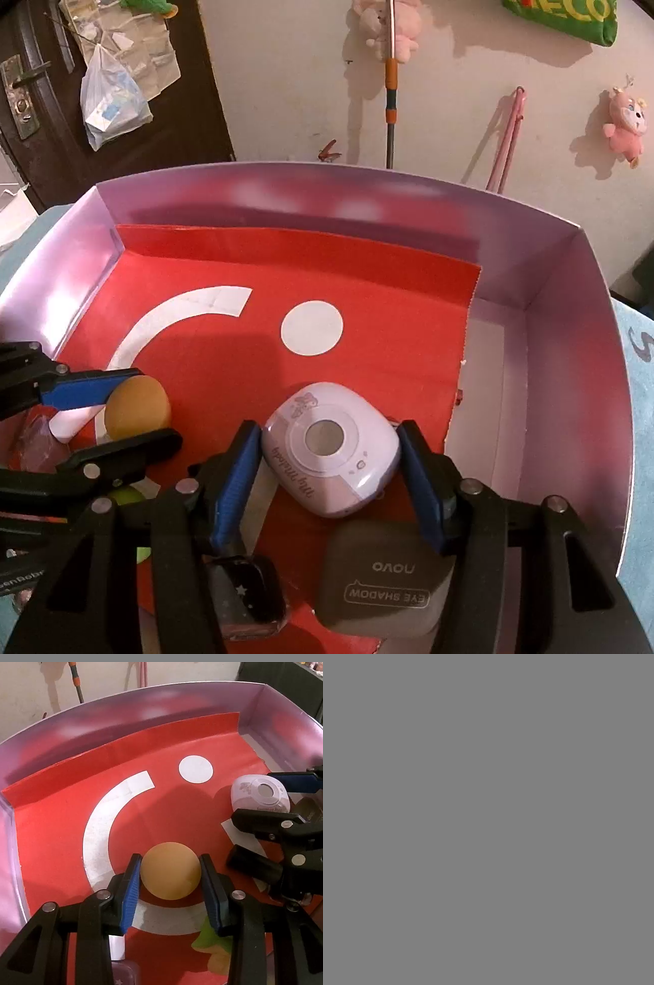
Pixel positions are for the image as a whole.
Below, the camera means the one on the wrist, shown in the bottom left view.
Checking: how far is the ball near (170,872) from my camera right now?
(A) 8.4 inches (B) 5.9 inches (C) 4.1 inches
Answer:
C
What distance separates the spot at pixel (53,812) from the camera?
(A) 1.7 inches (B) 10.0 inches (C) 3.1 inches (D) 5.6 inches
Answer:
D
How far back from the lens is the spot at pixel (257,844)?
(A) 5.3 inches (B) 2.4 inches (C) 1.1 inches (D) 0.5 inches
Answer:
A
